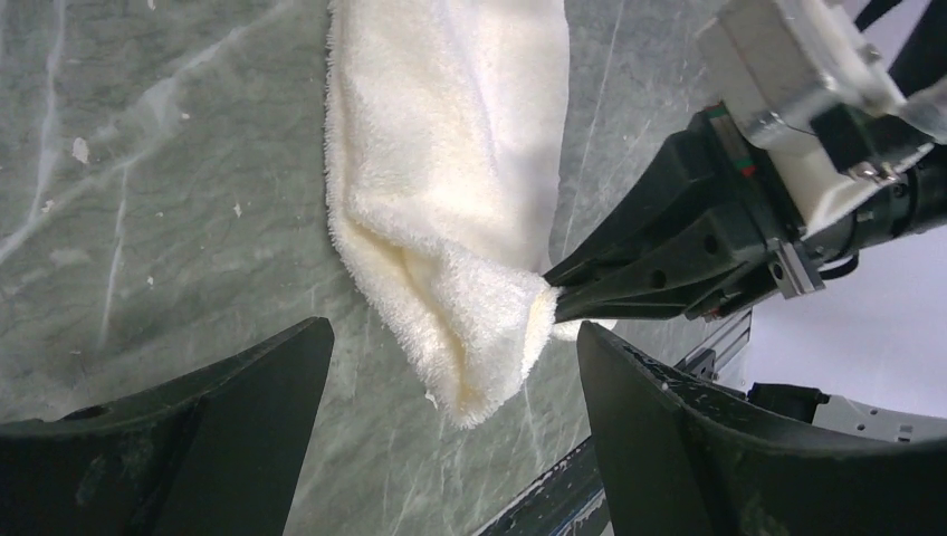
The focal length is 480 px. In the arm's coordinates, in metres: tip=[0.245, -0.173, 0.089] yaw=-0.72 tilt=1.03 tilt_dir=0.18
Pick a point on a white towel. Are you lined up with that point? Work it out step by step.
White towel: at (445, 120)
Where the gripper would land if lowered vertically: (314, 289)
Error right in the picture ≈ 0.052 m
Error up in the picture ≈ 0.074 m
Picture right, in the arm's axes = (cos(yaw), sin(yaw)) = (cos(-0.72), sin(-0.72)) = (0.752, -0.659)
Picture up, in the arm's axes = (-sin(yaw), cos(yaw)) = (0.659, 0.752)
Move = error right × picture right + error up × picture up = 0.052 × (0.752, -0.659) + 0.074 × (0.659, 0.752) = (0.088, 0.021) m
Target = tip + move = (0.245, -0.173) + (0.088, 0.021) = (0.333, -0.152) m
Distance to move = √(0.088² + 0.021²) = 0.090 m
Lined up (within 0.02 m)? 0.090 ≥ 0.02, so no
